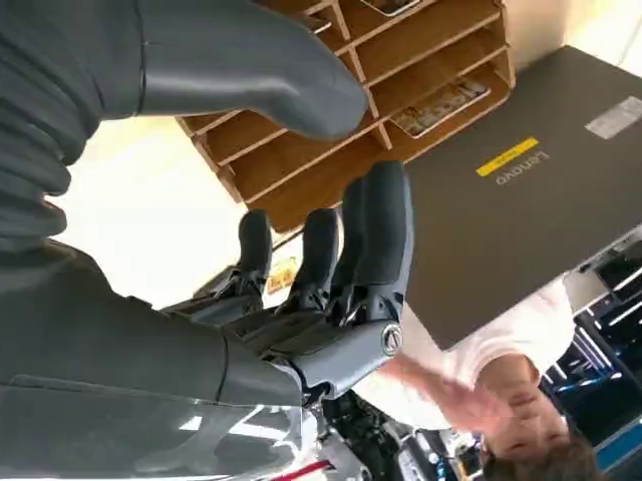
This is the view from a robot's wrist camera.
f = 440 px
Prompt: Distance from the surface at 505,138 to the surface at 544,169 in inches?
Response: Around 2.4 in

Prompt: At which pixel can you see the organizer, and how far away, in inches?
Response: 420,69, 11.0 in

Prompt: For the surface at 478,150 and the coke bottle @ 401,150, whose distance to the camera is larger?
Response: Not in the image

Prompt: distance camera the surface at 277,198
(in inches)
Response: Around 11.7 in

